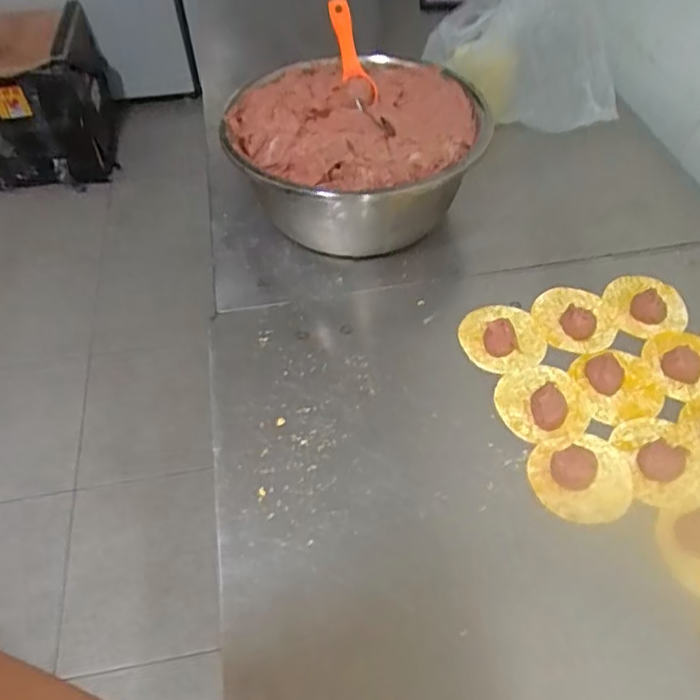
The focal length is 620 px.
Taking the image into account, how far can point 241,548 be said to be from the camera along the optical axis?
48.9 centimetres

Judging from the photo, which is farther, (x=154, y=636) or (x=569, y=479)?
(x=154, y=636)

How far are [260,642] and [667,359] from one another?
0.436 m

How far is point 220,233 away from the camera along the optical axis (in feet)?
2.552

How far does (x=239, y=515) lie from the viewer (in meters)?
0.503

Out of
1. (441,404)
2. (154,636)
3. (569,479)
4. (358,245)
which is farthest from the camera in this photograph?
(154,636)

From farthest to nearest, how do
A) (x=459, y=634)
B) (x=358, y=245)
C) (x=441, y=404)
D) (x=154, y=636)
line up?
(x=154, y=636) → (x=358, y=245) → (x=441, y=404) → (x=459, y=634)

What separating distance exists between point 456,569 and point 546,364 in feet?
0.729

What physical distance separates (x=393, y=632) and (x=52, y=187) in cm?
206.3

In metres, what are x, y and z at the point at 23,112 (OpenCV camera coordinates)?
(-0.969, -0.705, 1.830)

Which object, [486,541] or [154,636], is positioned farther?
[154,636]

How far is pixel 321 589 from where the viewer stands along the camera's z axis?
1.533ft

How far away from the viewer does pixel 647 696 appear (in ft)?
1.350

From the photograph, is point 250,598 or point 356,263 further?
point 356,263

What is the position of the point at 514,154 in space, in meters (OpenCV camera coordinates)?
(0.205, -0.243, 0.766)

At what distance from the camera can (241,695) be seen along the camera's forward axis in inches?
16.21

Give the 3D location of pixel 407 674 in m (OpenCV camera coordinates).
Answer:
(0.040, 0.226, 0.428)

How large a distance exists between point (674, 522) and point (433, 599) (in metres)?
0.202

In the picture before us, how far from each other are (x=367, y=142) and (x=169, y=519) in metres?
0.962

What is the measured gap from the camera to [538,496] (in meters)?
0.507

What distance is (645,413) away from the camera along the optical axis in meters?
0.555

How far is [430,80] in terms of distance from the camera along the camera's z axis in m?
0.700

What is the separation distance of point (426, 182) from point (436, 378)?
18.7 centimetres
